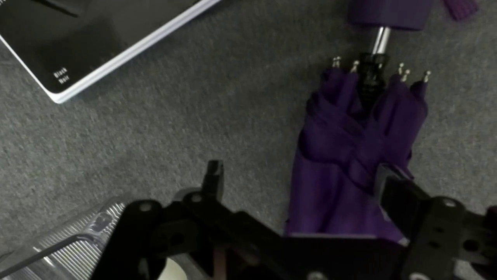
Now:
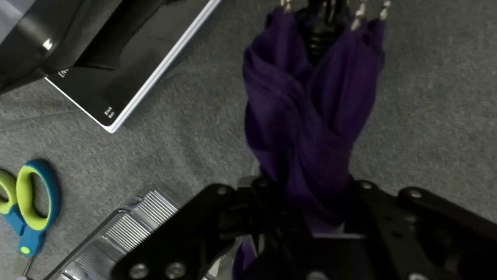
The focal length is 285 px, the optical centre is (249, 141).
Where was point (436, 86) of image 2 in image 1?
[456, 113]
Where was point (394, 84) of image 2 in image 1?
hidden
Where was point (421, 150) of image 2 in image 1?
[422, 178]
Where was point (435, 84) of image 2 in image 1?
[456, 110]
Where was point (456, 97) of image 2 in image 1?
[472, 127]
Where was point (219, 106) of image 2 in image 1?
[208, 93]
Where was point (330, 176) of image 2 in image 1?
moved
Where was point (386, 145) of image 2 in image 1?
hidden
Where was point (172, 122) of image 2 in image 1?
[140, 102]
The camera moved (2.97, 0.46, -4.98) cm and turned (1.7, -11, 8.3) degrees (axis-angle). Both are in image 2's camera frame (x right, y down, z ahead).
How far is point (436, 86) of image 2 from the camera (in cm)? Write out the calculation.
In image 1: (456, 113)
Lens distortion: small
Without the rotation = (456, 113) rotated by (-1.7, 11, -8.3) degrees = (546, 78)
Disparity in x = 546 − 436 = 110 px
Pixels from centre = 546 − 249 = 297 px
Depth = (focal length × move right − pixels from centre × move ahead) ÷ disparity = (285 × 2.97 − 297 × (-4.98)) ÷ 110 = (846.45 − (-1479.06)) ÷ 110 = 2325.51 ÷ 110 = 21.1 cm
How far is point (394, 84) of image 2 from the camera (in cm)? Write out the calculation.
In image 1: hidden, so can't triangulate
Estimated depth ≈ 21.4 cm
